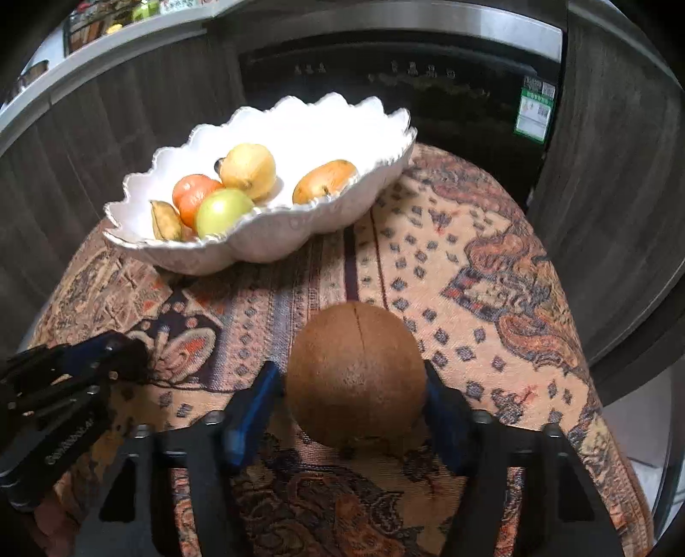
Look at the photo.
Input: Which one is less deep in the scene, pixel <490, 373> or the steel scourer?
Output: Not in the image
Input: Find the brown round fruit. Give the pixel, then the depth in millimetres.
Output: <356, 376>, 83 mm
